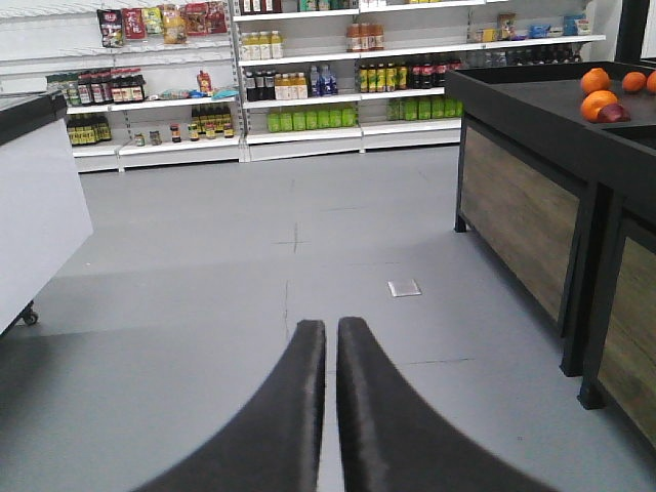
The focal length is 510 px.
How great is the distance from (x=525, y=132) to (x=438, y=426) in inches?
61.03

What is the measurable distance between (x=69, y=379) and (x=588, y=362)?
152.2 centimetres

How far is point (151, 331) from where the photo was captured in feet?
6.034

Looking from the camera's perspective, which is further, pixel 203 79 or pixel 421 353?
pixel 203 79

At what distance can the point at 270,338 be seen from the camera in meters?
1.750

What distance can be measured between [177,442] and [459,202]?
1.610 meters

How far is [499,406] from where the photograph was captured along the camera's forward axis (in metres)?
1.386

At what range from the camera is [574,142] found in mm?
1231

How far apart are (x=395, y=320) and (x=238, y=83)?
2805 mm

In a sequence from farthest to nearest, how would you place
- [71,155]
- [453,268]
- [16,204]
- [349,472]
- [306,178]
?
[306,178] > [453,268] > [71,155] > [16,204] > [349,472]

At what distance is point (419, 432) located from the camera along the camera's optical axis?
7.3cm

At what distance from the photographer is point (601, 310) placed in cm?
123.6

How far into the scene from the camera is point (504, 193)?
1830mm

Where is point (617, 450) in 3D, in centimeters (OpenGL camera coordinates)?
(69.5, -52.7, -122.1)

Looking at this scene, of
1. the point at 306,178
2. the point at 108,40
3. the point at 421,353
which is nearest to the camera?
the point at 421,353

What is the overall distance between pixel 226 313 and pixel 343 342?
1.863 metres

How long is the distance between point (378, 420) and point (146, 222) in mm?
2951

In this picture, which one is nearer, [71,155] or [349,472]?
[349,472]

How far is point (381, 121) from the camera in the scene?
4.165m

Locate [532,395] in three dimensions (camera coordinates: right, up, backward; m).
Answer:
(0.569, -0.456, -1.412)

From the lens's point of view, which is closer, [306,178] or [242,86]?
[306,178]

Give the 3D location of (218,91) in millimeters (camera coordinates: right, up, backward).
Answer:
(-825, 1064, -3906)

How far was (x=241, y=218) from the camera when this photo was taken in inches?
110.44
